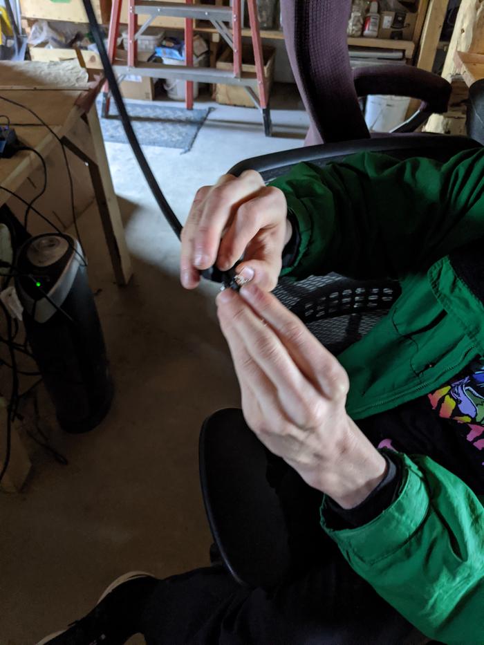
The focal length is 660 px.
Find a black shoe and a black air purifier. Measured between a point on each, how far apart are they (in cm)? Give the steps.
Black shoe: at (110, 614), depth ≈ 120.3 cm
Black air purifier: at (65, 329), depth ≈ 142.1 cm
Difference in the image plane ≈ 53.4 cm
Depth difference = 142.1 − 120.3 = 21.8 cm
Total distance = √(difference in the image plane² + depth difference²) = √(53.4² + 21.8²) = 57.7 cm
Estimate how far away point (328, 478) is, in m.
0.876
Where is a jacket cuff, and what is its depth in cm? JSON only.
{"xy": [386, 520], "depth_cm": 87.5}
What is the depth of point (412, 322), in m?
1.109
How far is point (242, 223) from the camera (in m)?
0.962
